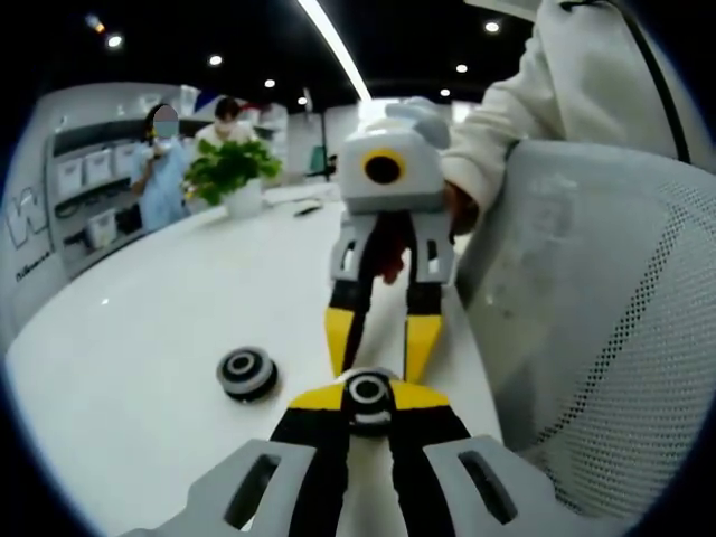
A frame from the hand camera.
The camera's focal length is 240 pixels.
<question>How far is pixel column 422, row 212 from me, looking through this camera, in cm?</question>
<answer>About 17.1 cm</answer>
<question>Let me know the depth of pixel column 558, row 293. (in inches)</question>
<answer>About 5.1 in</answer>
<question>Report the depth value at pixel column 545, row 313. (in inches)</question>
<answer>About 5.4 in</answer>
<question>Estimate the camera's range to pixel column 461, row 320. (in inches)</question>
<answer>About 8.0 in</answer>
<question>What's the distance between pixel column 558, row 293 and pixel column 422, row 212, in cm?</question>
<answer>About 12.3 cm</answer>
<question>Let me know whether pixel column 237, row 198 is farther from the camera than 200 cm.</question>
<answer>No</answer>
